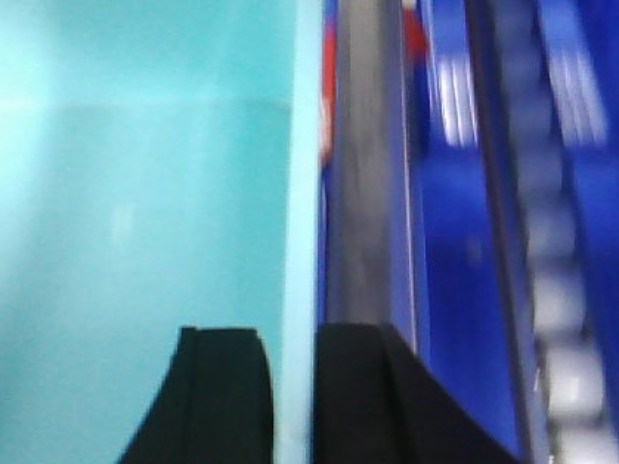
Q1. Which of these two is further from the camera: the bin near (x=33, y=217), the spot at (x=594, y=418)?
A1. Farther: the spot at (x=594, y=418)

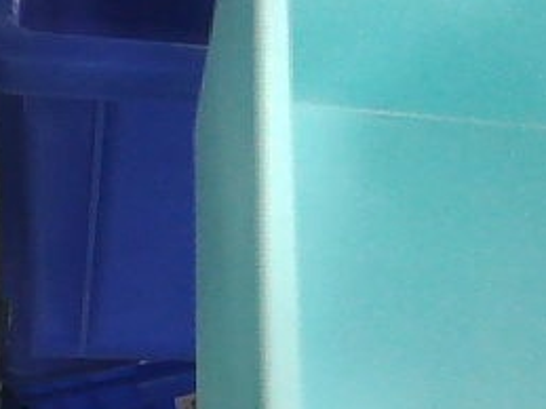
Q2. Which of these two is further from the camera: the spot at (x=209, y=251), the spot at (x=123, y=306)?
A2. Farther: the spot at (x=123, y=306)

